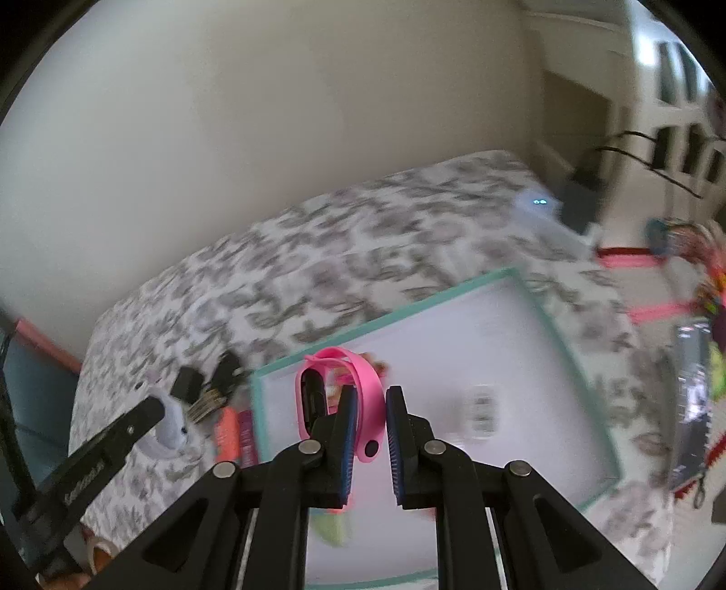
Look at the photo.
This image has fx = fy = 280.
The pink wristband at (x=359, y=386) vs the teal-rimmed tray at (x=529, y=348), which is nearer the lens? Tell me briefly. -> Should be the pink wristband.
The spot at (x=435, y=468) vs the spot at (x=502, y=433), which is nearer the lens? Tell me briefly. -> Should be the spot at (x=435, y=468).
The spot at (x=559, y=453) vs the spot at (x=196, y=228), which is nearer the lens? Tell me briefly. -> Should be the spot at (x=559, y=453).
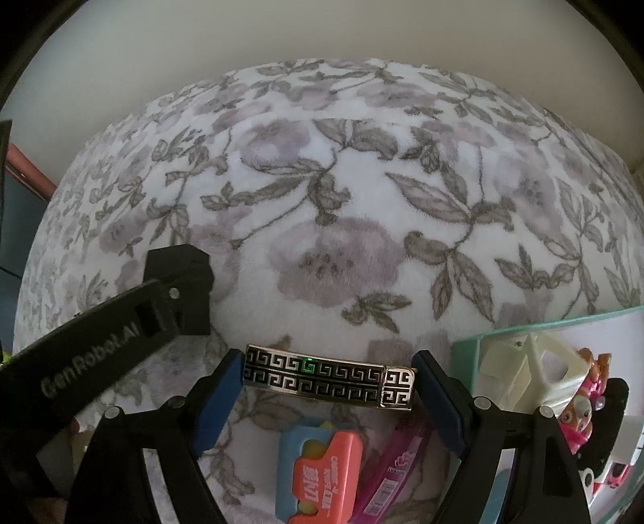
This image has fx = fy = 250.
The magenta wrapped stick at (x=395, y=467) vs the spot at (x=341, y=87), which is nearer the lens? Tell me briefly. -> Should be the magenta wrapped stick at (x=395, y=467).
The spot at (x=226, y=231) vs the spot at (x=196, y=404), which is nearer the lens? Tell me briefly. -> Should be the spot at (x=196, y=404).
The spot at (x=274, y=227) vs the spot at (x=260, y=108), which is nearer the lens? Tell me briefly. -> Should be the spot at (x=274, y=227).
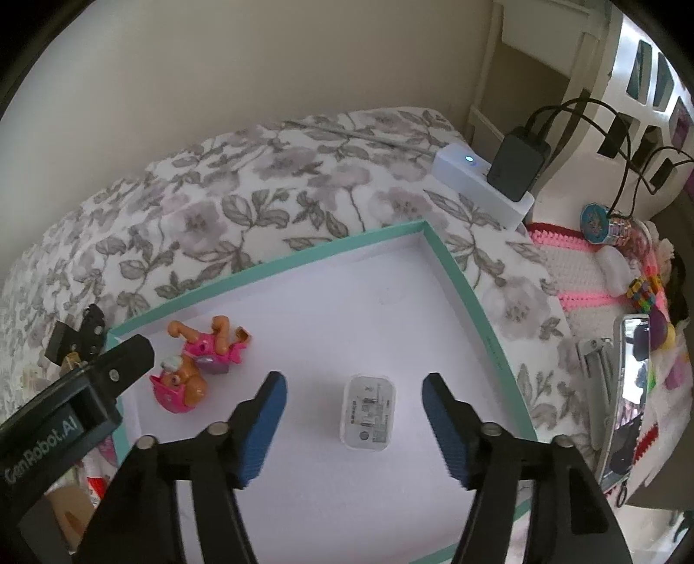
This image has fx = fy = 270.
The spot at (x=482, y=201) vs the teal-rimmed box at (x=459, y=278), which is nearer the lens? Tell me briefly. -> Should be the teal-rimmed box at (x=459, y=278).
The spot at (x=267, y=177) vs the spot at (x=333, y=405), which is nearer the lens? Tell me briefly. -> Should be the spot at (x=333, y=405).
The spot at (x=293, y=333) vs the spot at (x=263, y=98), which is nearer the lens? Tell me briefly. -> Should be the spot at (x=293, y=333).
